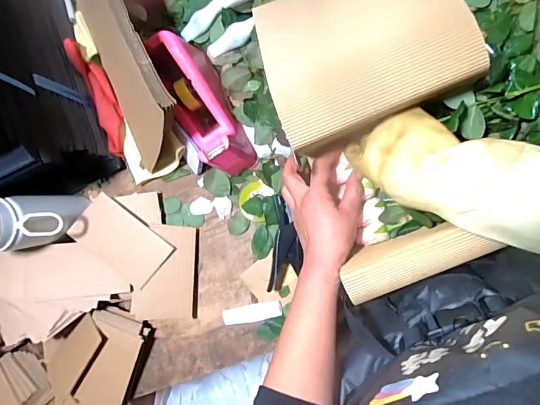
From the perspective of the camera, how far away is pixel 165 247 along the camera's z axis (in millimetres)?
626

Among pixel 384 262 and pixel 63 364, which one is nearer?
pixel 384 262

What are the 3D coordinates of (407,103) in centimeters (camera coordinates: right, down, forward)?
(14.7, -10.6, 41.3)

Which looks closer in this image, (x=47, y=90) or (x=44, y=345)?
(x=47, y=90)

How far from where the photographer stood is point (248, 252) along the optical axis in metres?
0.633

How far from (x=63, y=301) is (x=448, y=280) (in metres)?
0.546

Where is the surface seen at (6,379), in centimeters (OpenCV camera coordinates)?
(-43.2, 29.2, 69.7)

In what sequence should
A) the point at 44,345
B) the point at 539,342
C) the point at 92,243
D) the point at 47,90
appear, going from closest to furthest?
the point at 539,342 → the point at 47,90 → the point at 92,243 → the point at 44,345

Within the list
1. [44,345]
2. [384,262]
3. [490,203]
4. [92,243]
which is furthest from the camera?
[44,345]

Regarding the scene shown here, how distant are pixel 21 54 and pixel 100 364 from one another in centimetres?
47.8

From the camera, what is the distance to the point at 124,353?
640 mm

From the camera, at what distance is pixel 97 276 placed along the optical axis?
2.066 ft

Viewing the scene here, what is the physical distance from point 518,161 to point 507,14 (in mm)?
308

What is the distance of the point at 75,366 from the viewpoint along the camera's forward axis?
66.3 centimetres

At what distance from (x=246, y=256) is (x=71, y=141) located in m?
0.295

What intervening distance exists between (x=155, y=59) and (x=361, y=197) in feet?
1.148

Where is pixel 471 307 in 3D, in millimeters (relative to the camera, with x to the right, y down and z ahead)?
(194, 101, 366)

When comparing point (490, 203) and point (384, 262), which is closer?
point (490, 203)

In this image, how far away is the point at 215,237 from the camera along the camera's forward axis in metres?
0.646

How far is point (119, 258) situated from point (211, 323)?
6.92 inches

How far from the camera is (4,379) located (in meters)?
0.698

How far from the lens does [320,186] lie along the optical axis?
1.552ft

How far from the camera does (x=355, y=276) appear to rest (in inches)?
16.54
